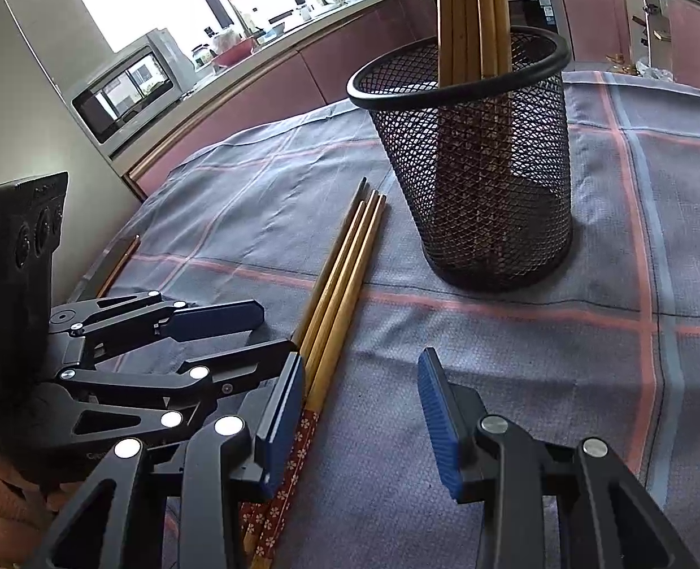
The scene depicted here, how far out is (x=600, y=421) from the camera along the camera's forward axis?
88 mm

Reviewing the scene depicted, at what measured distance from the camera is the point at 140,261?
0.344 meters

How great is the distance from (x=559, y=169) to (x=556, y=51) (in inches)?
1.79

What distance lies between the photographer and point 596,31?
123.3cm

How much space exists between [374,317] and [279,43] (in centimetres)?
109.7

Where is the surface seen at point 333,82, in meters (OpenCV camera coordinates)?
(-0.065, -0.747, 1.134)

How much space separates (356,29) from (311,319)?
59.66 inches

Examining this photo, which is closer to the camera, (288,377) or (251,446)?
(251,446)

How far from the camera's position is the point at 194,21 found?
3.999ft

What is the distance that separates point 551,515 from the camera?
0.079 meters

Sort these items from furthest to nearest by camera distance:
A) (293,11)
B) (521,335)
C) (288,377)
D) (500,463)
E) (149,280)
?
(293,11), (149,280), (521,335), (288,377), (500,463)

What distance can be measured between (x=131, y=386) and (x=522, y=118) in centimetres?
16.3

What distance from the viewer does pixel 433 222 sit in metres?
0.140

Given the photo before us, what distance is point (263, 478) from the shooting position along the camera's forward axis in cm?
6.2

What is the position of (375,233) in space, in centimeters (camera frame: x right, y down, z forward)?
(1.5, -3.0, 20.1)

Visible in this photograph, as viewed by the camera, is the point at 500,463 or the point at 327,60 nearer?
the point at 500,463

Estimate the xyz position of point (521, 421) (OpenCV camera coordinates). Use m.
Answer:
(0.060, 0.049, 0.105)

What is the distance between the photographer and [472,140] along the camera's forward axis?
3.81 inches

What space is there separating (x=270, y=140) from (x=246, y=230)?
0.596 feet

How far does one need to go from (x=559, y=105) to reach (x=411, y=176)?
0.062 m

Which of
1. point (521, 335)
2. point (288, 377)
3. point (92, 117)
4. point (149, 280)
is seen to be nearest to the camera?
point (288, 377)

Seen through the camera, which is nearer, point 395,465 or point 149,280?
point 395,465

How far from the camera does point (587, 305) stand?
118 millimetres
